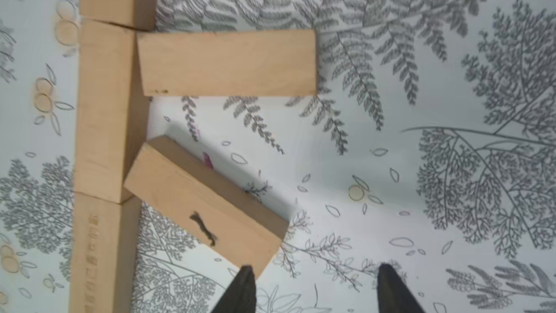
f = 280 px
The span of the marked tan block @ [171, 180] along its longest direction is 76 mm.
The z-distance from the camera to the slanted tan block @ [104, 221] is 134 mm.
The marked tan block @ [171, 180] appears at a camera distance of 127 mm.
